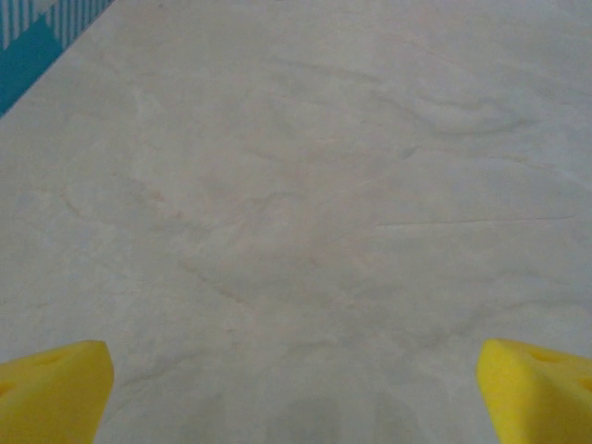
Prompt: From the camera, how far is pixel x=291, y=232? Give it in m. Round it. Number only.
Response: 0.19

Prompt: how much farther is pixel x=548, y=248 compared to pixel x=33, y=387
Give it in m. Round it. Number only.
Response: 0.11

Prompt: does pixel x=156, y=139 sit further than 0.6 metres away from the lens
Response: No.

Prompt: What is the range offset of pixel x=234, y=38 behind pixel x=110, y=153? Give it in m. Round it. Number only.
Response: 0.05

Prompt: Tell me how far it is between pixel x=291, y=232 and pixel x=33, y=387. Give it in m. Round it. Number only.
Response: 0.13

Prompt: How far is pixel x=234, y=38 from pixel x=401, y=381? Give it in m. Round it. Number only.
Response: 0.25

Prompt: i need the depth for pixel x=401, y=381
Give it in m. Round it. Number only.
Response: 0.15

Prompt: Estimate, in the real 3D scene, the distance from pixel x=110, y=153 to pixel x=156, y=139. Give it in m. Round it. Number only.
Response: 0.03

